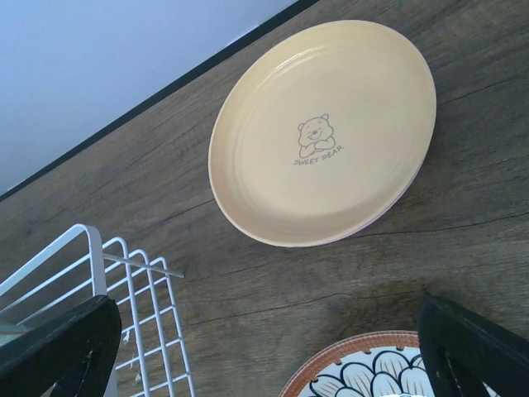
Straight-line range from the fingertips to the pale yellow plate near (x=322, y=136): 21 cm.
